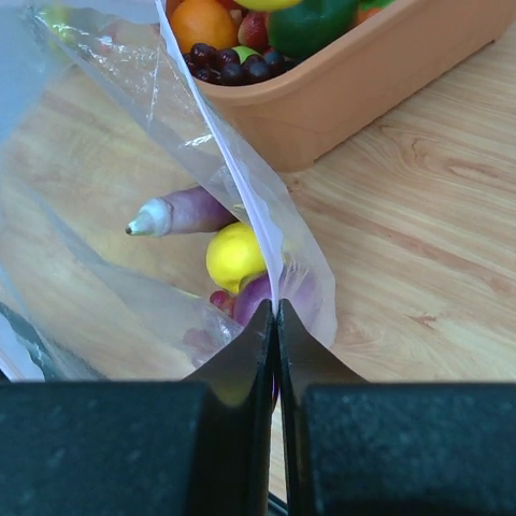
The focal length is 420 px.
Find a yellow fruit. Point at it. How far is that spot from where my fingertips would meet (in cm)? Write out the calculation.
Where the fingertips would meet: at (276, 313), depth ≈ 14.9 cm
Yellow fruit: at (234, 258), depth ≈ 37.3 cm
Forward = object depth − fingertip depth = 37.3 − 14.9 = 22.4 cm
Right of the fingertips ≈ -3.8 cm
Down from the fingertips ≈ -1.8 cm
Total distance = √(forward² + right² + down²) = √(22.4² + (-3.8)² + (-1.8)²) = 22.8 cm
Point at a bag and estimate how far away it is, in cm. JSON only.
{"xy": [76, 115], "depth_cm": 55.8}
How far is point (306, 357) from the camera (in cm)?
9.2
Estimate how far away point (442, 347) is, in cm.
37.6
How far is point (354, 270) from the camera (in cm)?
41.4
